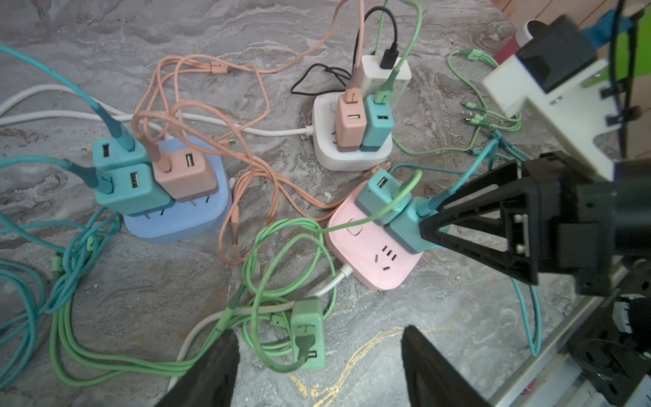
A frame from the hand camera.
Q: Ranking the objects by how close they appear to the image's bottom edge, closest first, does the teal plug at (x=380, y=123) rank above the pink power strip?
(A) no
(B) yes
A: A
Q: Should an alarm that triggers when the teal plug is right of the gripper in the camera view stay silent?
(A) no
(B) yes
A: A
